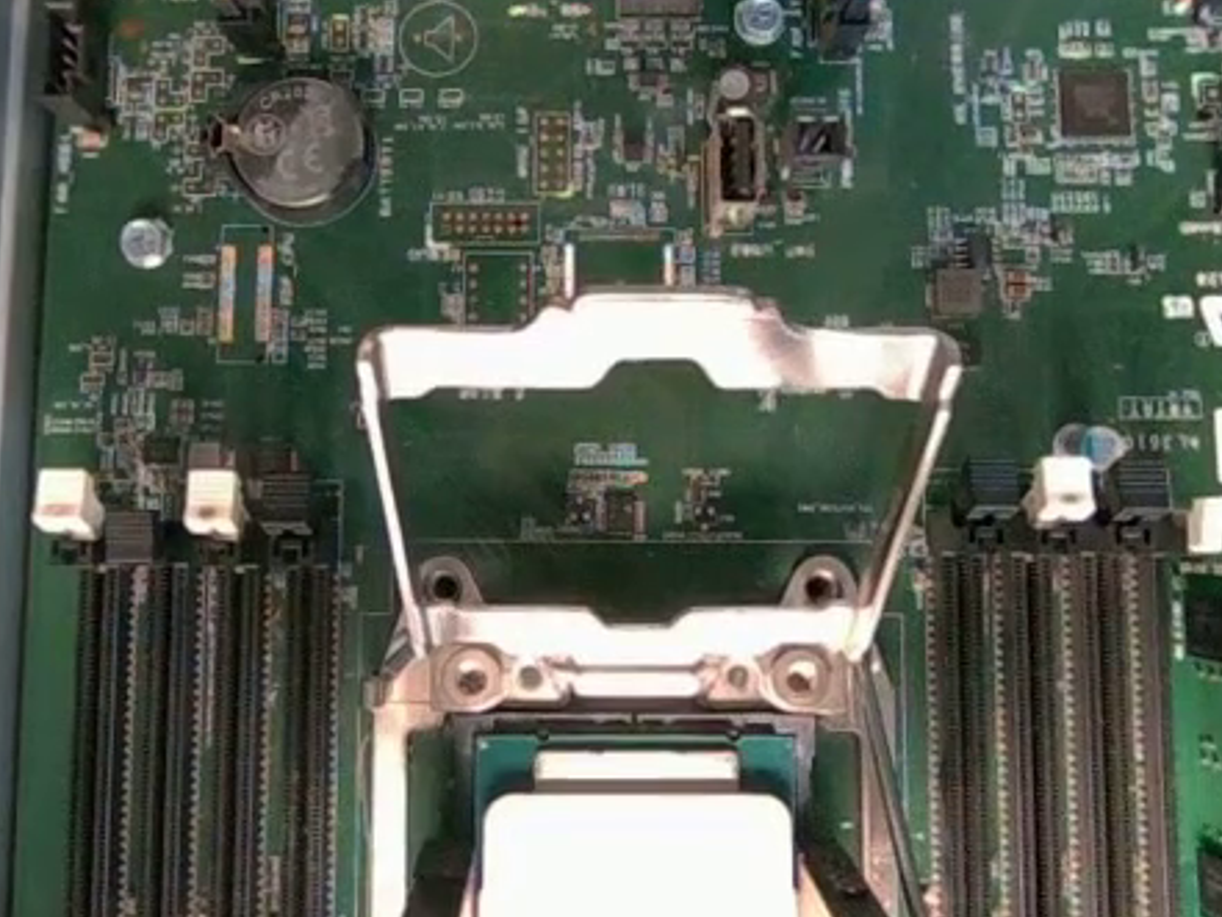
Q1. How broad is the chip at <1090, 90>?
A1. About 0.011 m

